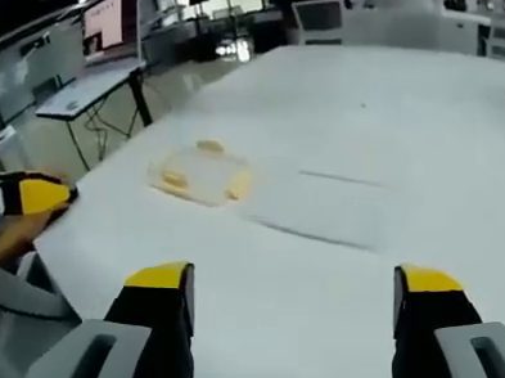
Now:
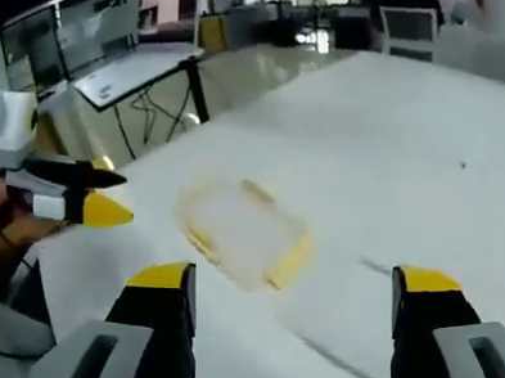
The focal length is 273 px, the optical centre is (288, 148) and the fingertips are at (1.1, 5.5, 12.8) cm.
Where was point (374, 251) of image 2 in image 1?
[308, 165]
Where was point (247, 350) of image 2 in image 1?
[223, 240]
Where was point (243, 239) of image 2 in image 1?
[204, 178]
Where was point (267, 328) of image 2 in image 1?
[235, 223]
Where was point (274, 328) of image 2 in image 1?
[239, 222]
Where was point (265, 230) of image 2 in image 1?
[220, 169]
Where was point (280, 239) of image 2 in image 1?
[234, 172]
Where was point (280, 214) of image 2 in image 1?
[230, 158]
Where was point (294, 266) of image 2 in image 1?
[248, 184]
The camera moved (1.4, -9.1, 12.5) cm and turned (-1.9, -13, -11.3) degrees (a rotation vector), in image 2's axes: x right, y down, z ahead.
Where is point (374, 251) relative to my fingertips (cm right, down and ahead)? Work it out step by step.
In image 1: (308, 165)
Lens distortion: too large to triangulate
Depth by eye: about 27.4 cm
Right of the camera: about 9.4 cm
Down from the camera: about 11.3 cm
From the fingertips = (right, down, depth) - fingertips = (9.4, 11.3, 27.4) - (1.1, 5.5, 12.8) = (8.3, 5.8, 14.6) cm
Between the fingers? no
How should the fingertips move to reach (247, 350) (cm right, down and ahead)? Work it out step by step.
In image 1: (223, 240)
Lens distortion: too large to triangulate
Depth by eye: about 19.2 cm
Right of the camera: about -3.7 cm
Down from the camera: about 18.0 cm
From the fingertips = (right, down, depth) - fingertips = (-3.7, 18.0, 19.2) - (1.1, 5.5, 12.8) = (-4.8, 12.5, 6.4) cm
Between the fingers? no
